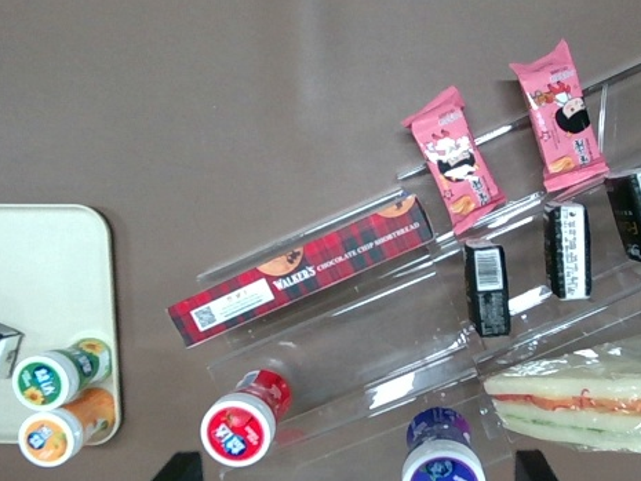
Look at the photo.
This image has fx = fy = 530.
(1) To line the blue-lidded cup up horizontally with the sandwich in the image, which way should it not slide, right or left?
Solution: left
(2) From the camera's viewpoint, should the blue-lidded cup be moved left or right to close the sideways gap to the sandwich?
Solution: right
